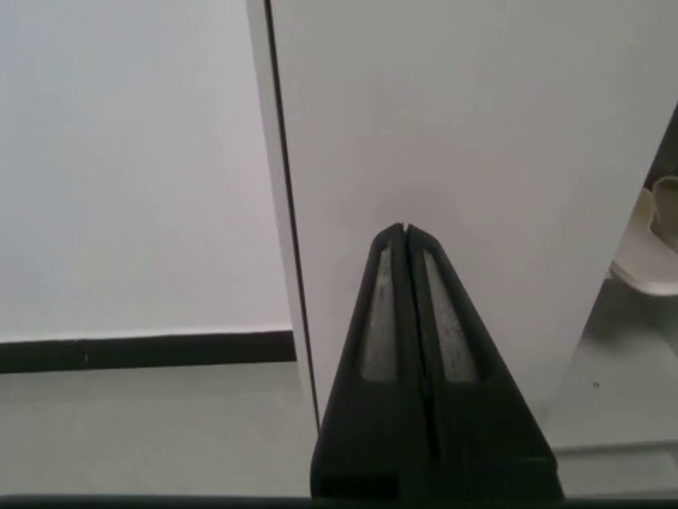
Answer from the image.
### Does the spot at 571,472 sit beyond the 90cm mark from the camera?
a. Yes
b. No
b

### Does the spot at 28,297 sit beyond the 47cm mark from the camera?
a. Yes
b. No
a

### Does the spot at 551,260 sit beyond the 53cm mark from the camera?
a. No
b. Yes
a

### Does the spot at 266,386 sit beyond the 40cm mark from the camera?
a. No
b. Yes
b

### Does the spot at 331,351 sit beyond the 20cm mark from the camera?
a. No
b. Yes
b

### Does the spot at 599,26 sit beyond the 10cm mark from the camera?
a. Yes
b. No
a

